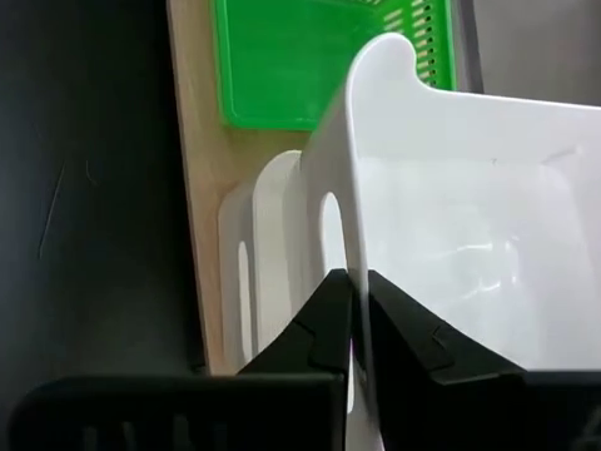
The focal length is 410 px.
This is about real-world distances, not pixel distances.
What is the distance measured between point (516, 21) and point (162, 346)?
70.72 inches

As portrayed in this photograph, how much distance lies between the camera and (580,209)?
0.219m

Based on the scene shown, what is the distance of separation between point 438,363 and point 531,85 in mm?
1850

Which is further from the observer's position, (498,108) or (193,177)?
(193,177)

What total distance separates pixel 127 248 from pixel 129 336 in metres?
0.055

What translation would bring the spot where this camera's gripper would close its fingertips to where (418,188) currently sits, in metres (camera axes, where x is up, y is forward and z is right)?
(0.037, 0.091, 0.042)

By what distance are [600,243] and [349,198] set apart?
0.624ft

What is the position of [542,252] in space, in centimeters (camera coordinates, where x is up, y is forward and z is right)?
(-1.5, 21.3, 13.2)

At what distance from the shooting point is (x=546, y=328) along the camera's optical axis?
208 mm

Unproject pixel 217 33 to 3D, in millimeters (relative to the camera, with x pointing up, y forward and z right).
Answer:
(91, 195, -39)

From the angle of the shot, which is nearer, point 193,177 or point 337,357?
point 337,357

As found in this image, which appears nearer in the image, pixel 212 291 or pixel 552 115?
pixel 552 115

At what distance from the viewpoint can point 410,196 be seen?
0.198m

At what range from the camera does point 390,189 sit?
0.642 feet

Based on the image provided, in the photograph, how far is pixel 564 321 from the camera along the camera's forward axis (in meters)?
0.211

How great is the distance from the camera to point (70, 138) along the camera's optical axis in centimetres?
24.9

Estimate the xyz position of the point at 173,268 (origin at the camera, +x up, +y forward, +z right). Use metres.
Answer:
(-0.028, 0.272, -0.083)

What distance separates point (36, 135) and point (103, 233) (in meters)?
0.066

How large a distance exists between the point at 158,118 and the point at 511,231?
8.87 inches

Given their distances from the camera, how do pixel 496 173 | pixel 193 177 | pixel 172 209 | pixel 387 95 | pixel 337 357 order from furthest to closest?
pixel 172 209 → pixel 193 177 → pixel 496 173 → pixel 387 95 → pixel 337 357

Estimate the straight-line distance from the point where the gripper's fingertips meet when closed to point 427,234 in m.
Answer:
0.102

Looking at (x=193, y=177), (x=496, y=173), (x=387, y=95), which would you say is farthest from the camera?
(x=193, y=177)

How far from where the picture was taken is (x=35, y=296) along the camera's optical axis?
0.240 m

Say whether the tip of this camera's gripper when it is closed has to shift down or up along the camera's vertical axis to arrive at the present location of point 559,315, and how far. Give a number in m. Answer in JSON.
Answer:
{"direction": "down", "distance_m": 0.030}

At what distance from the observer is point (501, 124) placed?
0.188 metres

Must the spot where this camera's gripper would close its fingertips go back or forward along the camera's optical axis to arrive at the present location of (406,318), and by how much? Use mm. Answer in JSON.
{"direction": "back", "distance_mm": 33}

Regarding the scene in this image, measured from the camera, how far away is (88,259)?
251 millimetres
